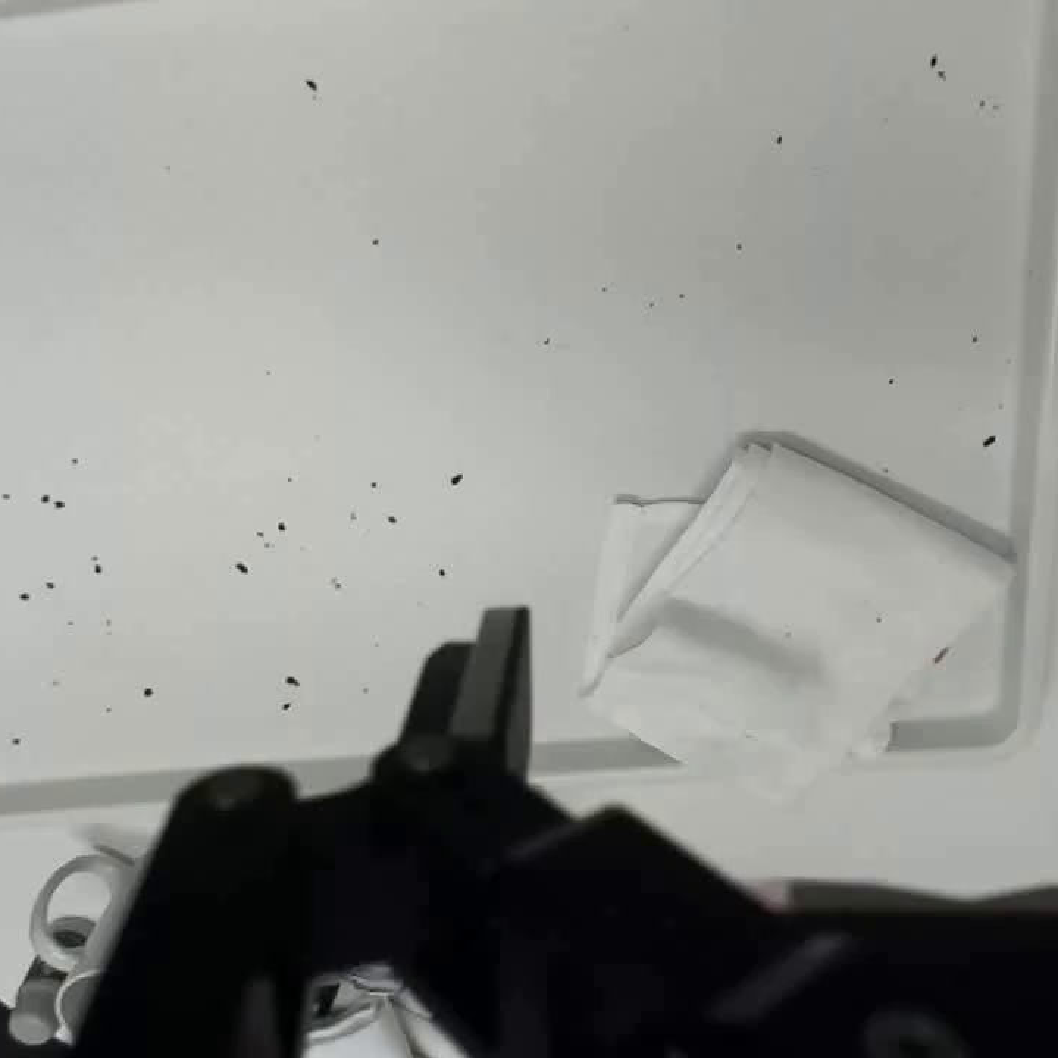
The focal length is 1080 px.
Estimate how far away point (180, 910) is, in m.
0.09
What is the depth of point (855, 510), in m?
0.55
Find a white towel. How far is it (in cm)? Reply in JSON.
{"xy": [783, 600], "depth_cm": 57.1}
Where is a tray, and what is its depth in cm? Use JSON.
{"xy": [222, 306], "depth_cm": 51.5}
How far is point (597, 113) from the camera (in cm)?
47.3
